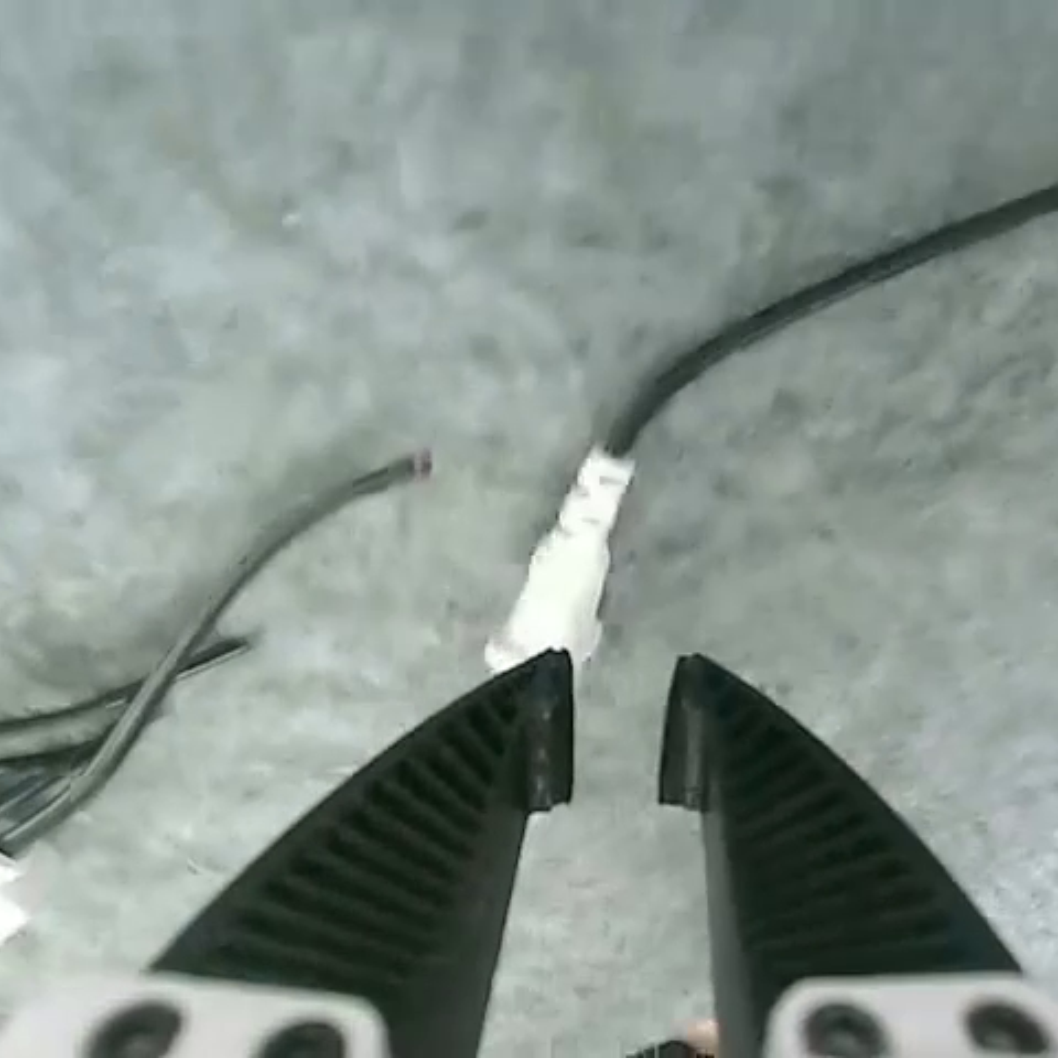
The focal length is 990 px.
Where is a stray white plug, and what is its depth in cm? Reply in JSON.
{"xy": [554, 616], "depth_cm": 17.4}
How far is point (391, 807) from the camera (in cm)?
9.9
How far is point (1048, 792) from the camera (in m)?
0.211
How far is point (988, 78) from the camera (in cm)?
13.4
